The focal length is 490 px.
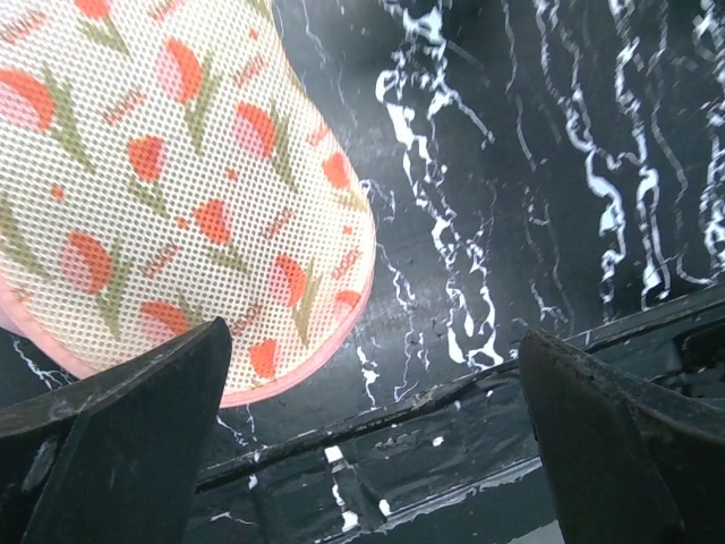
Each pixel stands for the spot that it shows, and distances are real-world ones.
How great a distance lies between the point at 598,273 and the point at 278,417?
25.8cm

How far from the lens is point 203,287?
0.257 meters

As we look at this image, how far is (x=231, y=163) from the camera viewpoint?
0.848 ft

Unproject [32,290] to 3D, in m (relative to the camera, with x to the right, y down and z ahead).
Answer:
(-0.153, 0.009, 0.230)

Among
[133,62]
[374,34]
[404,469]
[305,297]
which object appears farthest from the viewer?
[404,469]

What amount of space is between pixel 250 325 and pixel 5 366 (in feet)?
0.455

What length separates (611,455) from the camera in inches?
3.45

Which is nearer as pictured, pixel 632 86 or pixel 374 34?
pixel 374 34

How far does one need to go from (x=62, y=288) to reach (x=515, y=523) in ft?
1.107

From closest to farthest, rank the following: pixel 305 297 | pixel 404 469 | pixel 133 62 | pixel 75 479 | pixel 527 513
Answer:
pixel 75 479, pixel 133 62, pixel 305 297, pixel 404 469, pixel 527 513

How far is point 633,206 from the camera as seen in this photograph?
1.230 ft

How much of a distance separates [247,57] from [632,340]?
0.344 meters

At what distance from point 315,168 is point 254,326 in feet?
0.309

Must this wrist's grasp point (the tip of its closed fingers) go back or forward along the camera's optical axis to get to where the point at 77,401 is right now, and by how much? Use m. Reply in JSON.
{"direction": "back", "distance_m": 0.060}

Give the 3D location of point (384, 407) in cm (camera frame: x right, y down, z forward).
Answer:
(1.5, 9.2, 33.1)

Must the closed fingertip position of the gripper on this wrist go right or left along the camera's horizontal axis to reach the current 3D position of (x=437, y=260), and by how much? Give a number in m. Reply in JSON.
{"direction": "right", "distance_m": 0.049}

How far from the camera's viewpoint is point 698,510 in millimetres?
63

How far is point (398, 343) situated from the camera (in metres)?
0.330

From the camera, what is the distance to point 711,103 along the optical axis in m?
0.390

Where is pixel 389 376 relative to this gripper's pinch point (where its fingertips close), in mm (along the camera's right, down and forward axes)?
(15, 51, 181)

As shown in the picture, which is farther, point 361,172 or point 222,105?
point 361,172

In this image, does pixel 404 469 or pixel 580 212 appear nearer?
pixel 404 469

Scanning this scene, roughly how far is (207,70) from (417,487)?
0.293 meters

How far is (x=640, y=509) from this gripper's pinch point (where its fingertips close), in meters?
0.085

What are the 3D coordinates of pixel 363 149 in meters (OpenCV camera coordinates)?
(0.001, -0.079, 0.318)

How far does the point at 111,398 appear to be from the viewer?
0.090 m

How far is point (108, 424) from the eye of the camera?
0.283ft
